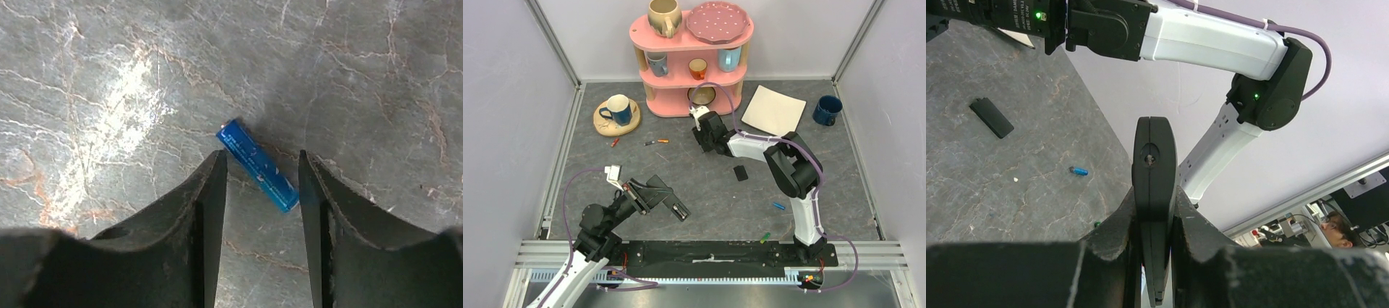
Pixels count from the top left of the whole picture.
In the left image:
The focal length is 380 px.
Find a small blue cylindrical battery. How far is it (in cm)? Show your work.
Location: (256, 166)
Opposite edges: (224, 125), (294, 206)
Apparent size = sqrt((294 - 224)**2 + (206 - 125)**2) = 107 px
Physical size ~ 4.2 cm
Distance from the camera = focal length * physical size / apparent size = 380 * 4.2 / 107 = 14.9 cm
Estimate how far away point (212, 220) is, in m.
0.112
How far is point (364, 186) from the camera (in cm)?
16.0
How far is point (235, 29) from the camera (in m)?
0.152
